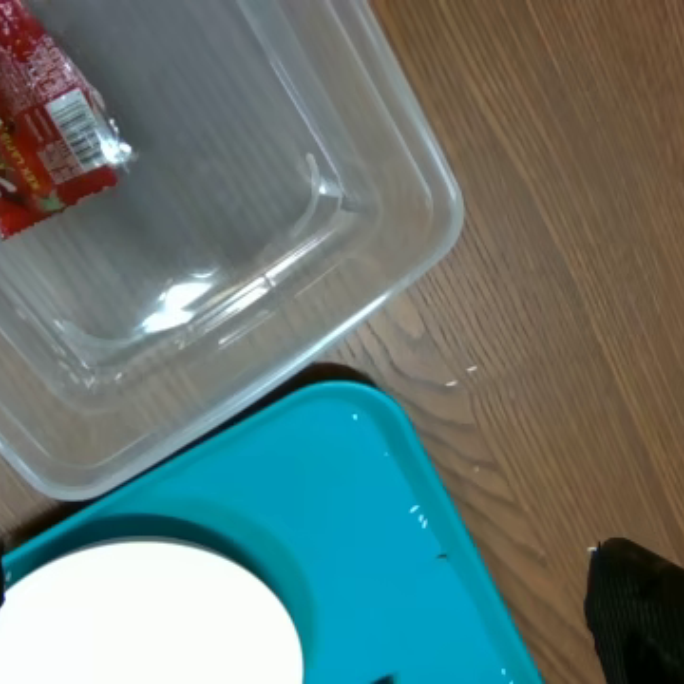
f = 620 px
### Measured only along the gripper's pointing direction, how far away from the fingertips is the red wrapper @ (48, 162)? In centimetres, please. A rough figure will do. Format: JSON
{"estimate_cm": 20}

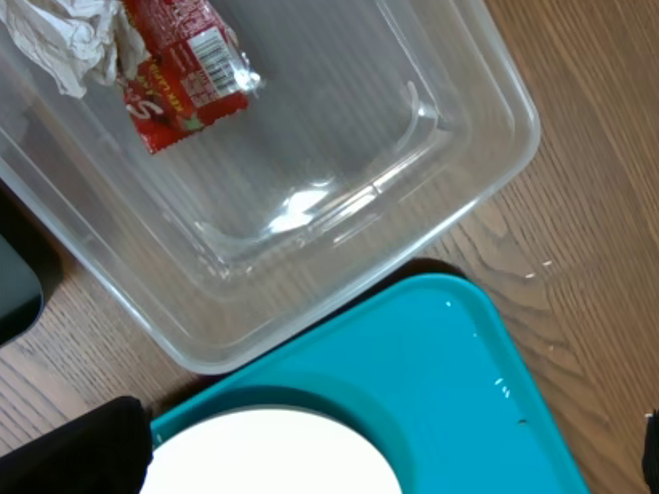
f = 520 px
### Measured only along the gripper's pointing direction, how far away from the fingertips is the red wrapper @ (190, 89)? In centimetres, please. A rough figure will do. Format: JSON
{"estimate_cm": 20}

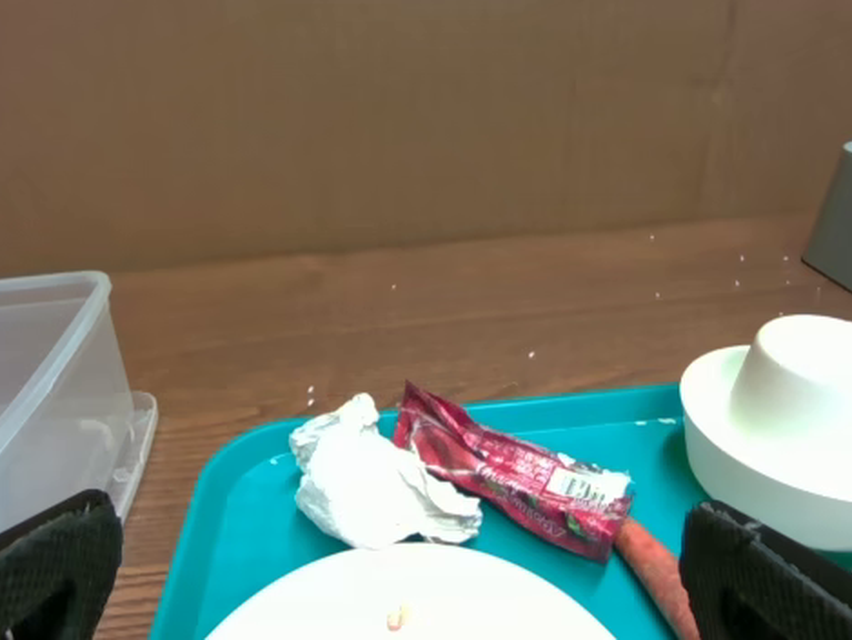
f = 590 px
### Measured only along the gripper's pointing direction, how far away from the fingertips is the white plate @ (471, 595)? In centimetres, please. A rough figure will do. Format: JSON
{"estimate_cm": 10}

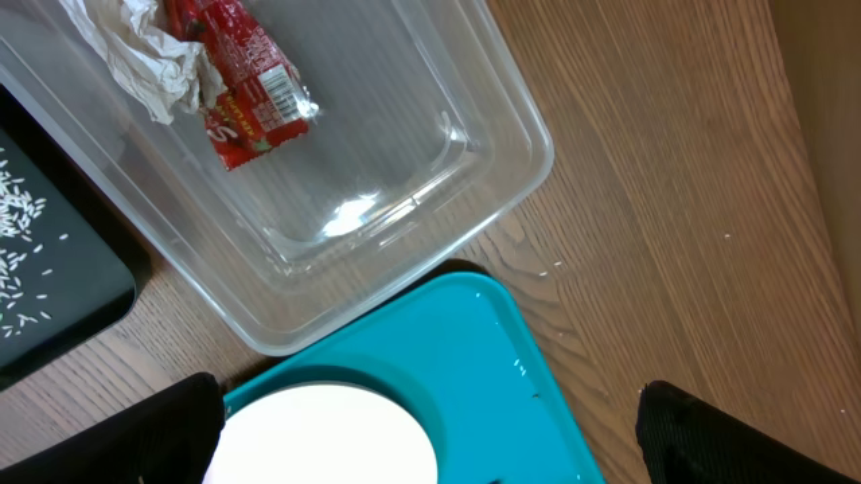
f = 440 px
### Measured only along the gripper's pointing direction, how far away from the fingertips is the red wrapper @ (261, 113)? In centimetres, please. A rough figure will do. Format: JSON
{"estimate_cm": 20}

